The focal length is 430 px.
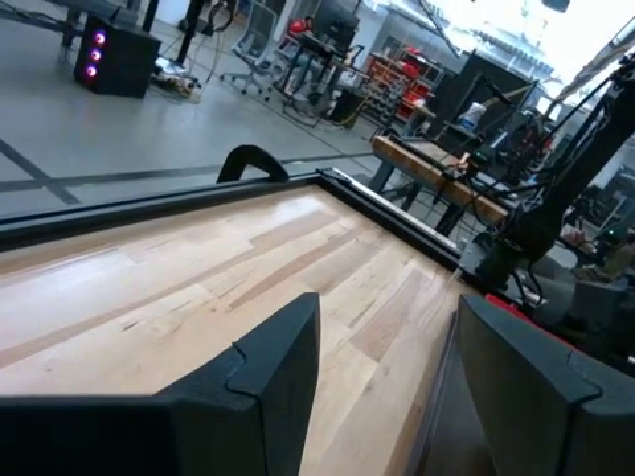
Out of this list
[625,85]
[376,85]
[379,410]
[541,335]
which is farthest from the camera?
[376,85]

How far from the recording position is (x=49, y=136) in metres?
2.463

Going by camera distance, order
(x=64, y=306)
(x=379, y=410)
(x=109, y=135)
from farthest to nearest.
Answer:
(x=109, y=135) > (x=379, y=410) > (x=64, y=306)

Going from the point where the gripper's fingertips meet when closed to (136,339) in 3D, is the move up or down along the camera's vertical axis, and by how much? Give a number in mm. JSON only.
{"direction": "down", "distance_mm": 52}

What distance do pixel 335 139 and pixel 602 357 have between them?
484.9 centimetres

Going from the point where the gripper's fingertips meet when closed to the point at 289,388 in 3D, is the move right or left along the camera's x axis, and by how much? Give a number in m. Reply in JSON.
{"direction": "left", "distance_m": 0.025}

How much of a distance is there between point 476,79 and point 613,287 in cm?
333.3

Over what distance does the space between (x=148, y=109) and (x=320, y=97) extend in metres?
2.213

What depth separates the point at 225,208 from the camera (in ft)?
1.851

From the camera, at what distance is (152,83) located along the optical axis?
157.50 inches

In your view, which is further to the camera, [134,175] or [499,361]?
[134,175]

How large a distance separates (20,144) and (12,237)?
7.694 feet

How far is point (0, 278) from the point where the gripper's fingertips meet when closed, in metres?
0.314

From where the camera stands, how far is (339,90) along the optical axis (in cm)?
517.9

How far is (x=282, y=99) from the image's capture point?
5336 millimetres

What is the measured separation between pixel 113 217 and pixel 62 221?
2.02 inches

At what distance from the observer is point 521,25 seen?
4.474 meters

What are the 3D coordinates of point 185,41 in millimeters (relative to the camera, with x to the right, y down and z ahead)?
(-1365, -2055, 4617)

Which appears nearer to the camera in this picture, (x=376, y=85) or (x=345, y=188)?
(x=345, y=188)

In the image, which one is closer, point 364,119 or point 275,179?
point 275,179

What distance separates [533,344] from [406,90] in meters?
5.168

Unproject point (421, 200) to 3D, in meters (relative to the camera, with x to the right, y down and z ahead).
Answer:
(0.726, -0.263, 2.941)

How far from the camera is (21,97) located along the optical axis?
2.728 metres

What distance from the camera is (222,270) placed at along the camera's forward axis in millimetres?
438

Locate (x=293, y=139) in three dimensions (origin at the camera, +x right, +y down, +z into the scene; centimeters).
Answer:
(-25.4, -106.4, 468.8)

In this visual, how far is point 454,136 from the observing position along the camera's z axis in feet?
9.874

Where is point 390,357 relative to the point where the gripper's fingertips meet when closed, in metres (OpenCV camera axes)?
(0.056, 0.103, 0.329)
